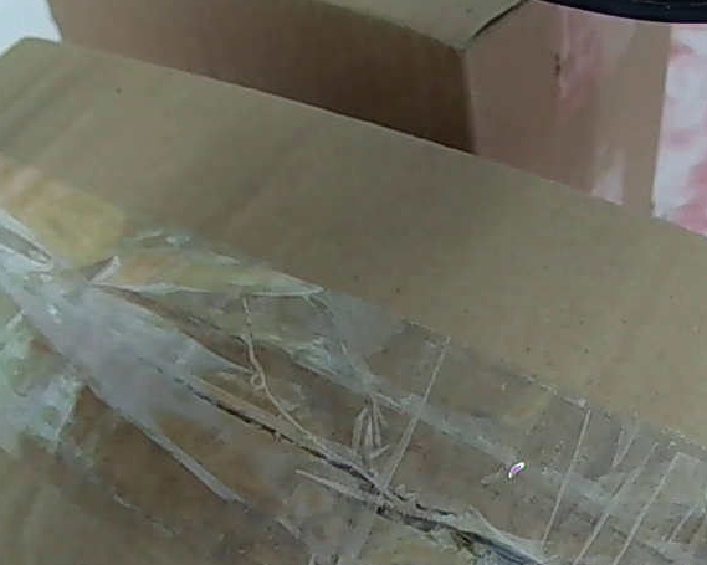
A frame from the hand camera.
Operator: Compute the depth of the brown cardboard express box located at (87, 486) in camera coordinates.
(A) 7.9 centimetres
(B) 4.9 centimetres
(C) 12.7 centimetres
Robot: C
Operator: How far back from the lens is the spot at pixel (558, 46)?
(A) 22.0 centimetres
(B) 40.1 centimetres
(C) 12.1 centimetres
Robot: A
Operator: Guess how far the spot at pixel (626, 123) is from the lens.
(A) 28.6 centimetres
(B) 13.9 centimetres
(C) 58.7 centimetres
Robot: A
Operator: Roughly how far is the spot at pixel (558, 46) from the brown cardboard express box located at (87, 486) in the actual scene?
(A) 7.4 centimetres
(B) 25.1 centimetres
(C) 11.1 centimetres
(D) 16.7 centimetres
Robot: D
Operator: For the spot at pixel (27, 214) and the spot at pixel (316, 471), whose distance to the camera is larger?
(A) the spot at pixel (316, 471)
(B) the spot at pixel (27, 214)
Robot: B
